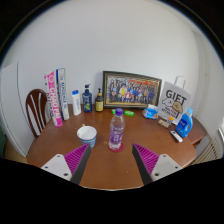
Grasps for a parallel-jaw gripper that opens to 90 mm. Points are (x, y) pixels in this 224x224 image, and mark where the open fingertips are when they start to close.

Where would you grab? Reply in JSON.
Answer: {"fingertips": [[109, 115], [127, 118]]}

